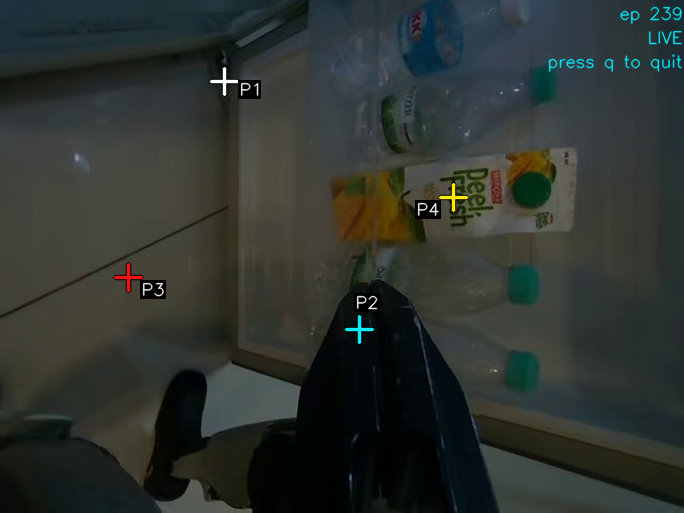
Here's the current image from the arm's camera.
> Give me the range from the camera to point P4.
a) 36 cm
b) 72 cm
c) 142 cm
a)
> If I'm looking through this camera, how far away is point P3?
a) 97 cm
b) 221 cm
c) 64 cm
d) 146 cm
c)
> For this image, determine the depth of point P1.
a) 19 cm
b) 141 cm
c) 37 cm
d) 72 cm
d)
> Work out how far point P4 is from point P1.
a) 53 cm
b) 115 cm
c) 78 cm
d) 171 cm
a)
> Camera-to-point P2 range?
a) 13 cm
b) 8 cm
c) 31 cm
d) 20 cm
b)
